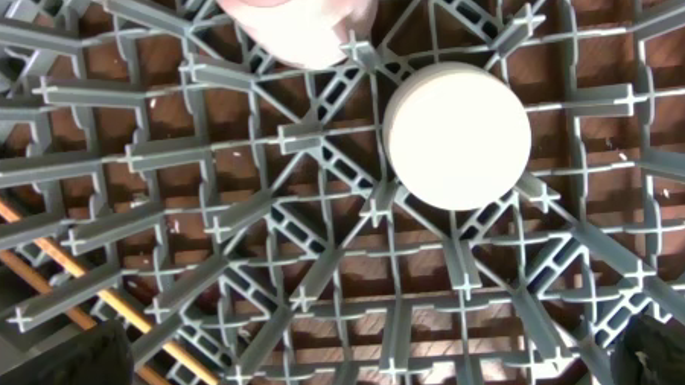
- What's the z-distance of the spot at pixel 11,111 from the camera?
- ~29.7 cm
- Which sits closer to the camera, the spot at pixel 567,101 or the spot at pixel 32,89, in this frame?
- the spot at pixel 567,101
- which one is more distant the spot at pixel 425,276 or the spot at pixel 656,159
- the spot at pixel 425,276
